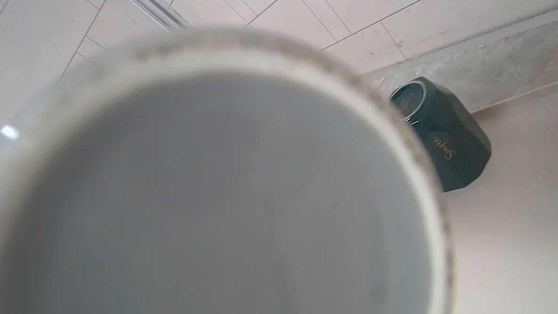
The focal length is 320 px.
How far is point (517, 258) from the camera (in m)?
0.303
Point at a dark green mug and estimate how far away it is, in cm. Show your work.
Position in the image: (444, 145)
Endpoints: (415, 78), (475, 179)
Apparent span = √((475 − 415)² + (179 − 78)²) = 117 px
Actual span ≈ 13.2 cm
Distance from the camera = focal length × actual span / apparent span = 320 × 13.2 / 117 = 36.1 cm
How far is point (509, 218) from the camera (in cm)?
32.3
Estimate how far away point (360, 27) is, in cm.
52.7
